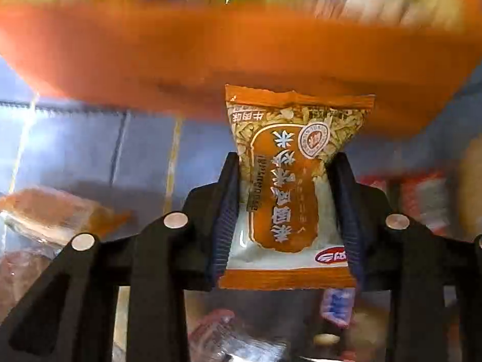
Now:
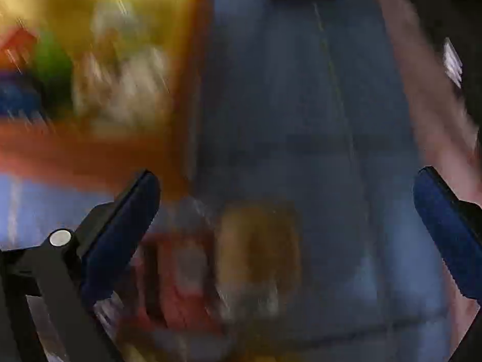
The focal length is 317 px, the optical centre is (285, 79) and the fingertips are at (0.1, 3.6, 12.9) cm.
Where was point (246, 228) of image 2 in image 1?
out of view
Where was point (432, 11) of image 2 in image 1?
out of view
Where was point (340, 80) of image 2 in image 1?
out of view
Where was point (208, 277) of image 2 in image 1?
[451, 212]
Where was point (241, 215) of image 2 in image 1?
out of view
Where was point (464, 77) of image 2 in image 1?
out of view
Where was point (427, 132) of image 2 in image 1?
out of view
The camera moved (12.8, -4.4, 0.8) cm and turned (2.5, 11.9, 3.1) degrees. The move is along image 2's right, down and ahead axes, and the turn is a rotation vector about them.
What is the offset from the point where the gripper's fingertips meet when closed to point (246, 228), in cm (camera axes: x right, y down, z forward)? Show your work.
Same point in image 1: out of view, so can't triangulate
Depth by eye ≈ 19.1 cm
Right of the camera ≈ -2.5 cm
Down from the camera ≈ 9.8 cm
From the fingertips = (right, down, depth) − fingertips = (-2.5, 9.8, 19.1) − (0.1, 3.6, 12.9) = (-2.6, 6.2, 6.2) cm
Between the fingers? no
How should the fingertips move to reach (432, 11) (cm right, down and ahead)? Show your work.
Same point in image 1: out of view, so can't triangulate
Depth by eye ≈ 30.4 cm
Right of the camera ≈ 15.6 cm
Down from the camera ≈ -7.1 cm
From the fingertips = (right, down, depth) − fingertips = (15.6, -7.1, 30.4) − (0.1, 3.6, 12.9) = (15.5, -10.7, 17.5) cm
Between the fingers? no
